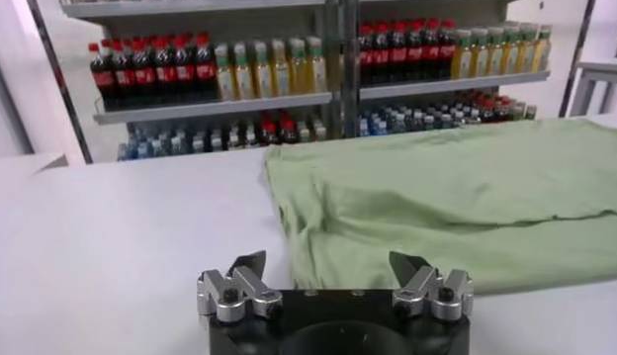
Operator: Looking at this photo, what's the depth of the surface at x=53, y=177? A rough figure will do. Say it as you would aloud.
Robot: forty-five centimetres
Operator: So how far away from us is the surface at x=367, y=230 in this picture? A rough figure will do. Say it as you would aloud.
Robot: thirty-one centimetres
Operator: I'd like the distance from the camera to the surface at x=263, y=129. A rough figure will do. Say it as you would aloud.
Robot: one hundred thirty-seven centimetres
Operator: Of the two, the surface at x=80, y=41 and the surface at x=609, y=169, which is closest to the camera?
Robot: the surface at x=609, y=169
Operator: How far off is the surface at x=308, y=224 from whoever took this picture? A rough figure will do. Say it as you would aloud.
Robot: thirty-one centimetres
Operator: What's the spatial distance between the surface at x=367, y=230 and the surface at x=609, y=169? A rough figure will do. Say it as you would aloud.
Robot: thirty-two centimetres
Operator: Calculate the distance from the surface at x=263, y=129 to the surface at x=499, y=52. A rough figure will do. Say it as you would aloud.
Robot: one hundred five centimetres
